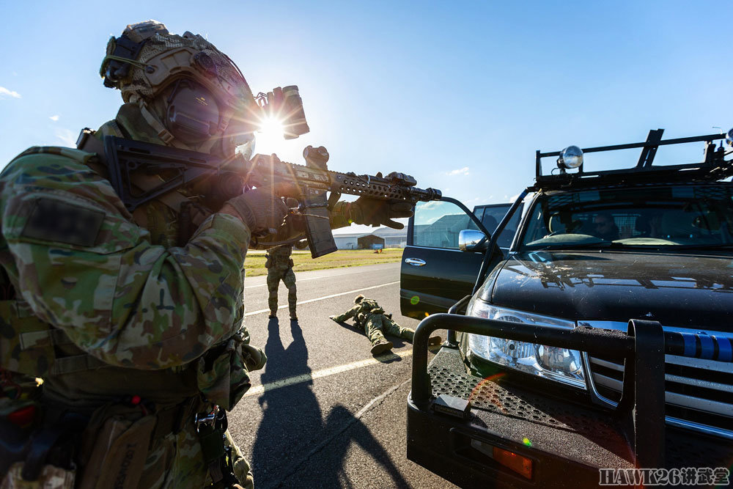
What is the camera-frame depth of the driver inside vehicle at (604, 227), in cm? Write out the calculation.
Edge pixels: (606, 213), (606, 240)
Real size parallel to the image plane ≈ 21.3 cm
Apparent size = 240 - 213 = 27 px
Focal length ≈ 320 px
Depth = focal length × real size / apparent size = 320 × 21.3 / 27 = 252.4 cm
